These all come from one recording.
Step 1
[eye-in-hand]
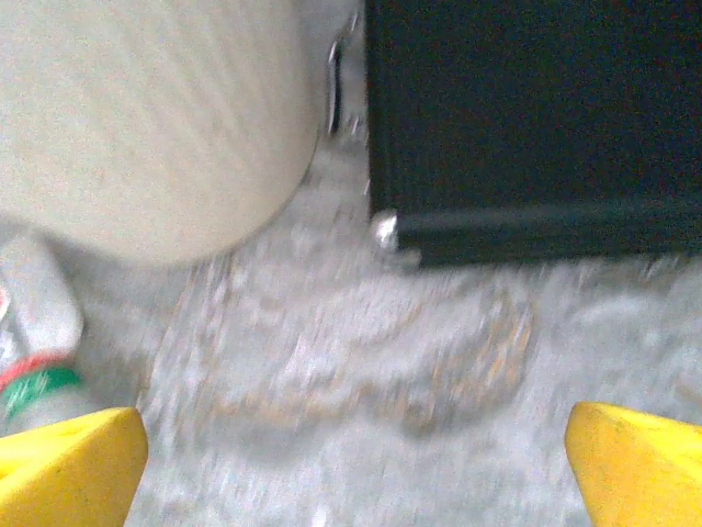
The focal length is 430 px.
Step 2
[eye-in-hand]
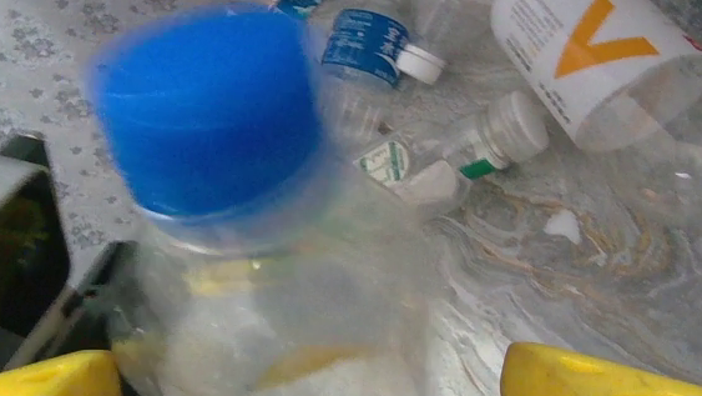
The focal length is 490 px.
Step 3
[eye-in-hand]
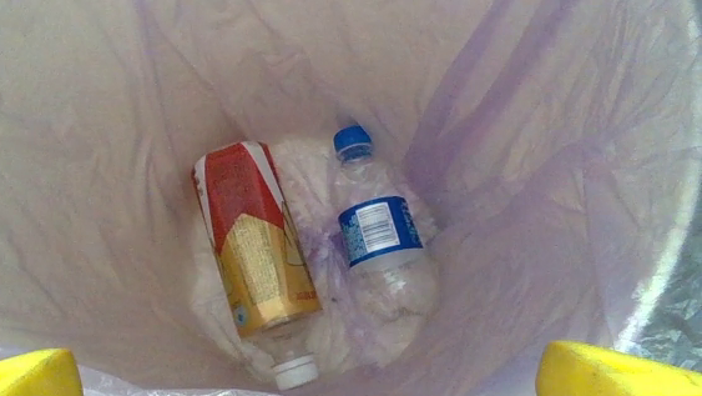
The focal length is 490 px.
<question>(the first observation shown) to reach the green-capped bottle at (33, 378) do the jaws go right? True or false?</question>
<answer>false</answer>
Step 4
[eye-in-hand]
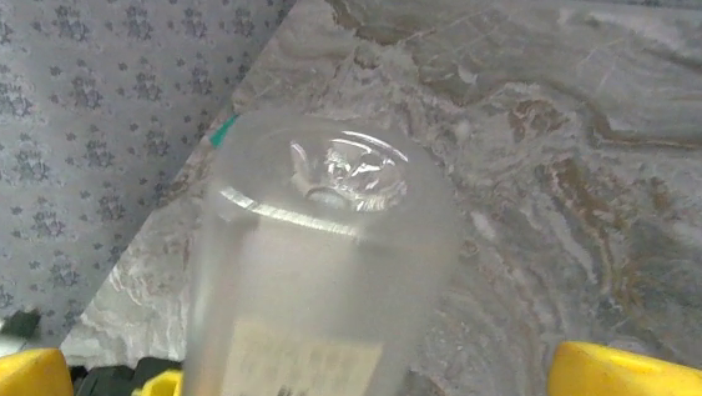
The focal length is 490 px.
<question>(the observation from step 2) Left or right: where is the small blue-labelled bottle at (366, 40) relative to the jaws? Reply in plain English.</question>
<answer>For the small blue-labelled bottle at (366, 40), it's right.</answer>
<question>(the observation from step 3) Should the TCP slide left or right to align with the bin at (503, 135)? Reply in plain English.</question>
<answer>Should be right.</answer>
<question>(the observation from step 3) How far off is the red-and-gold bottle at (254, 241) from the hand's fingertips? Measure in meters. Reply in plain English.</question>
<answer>The red-and-gold bottle at (254, 241) is 0.259 m away.</answer>
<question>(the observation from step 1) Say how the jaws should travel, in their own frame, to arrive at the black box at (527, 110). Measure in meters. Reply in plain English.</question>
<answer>That's 0.096 m to the right, 0.048 m up and 0.180 m forward.</answer>
